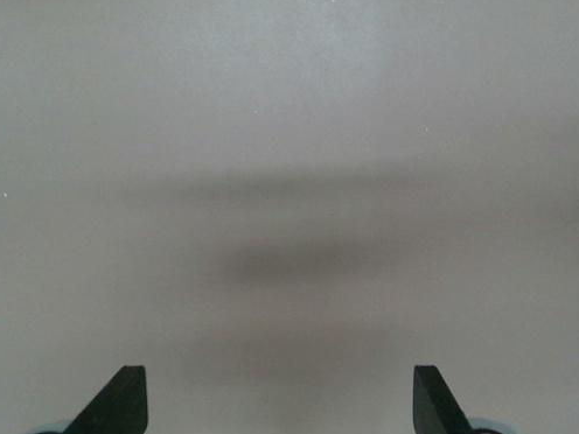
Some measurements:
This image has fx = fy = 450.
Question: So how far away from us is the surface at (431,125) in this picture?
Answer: 512 millimetres

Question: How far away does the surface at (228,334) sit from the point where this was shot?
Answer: 594 millimetres

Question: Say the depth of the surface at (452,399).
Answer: 125 millimetres

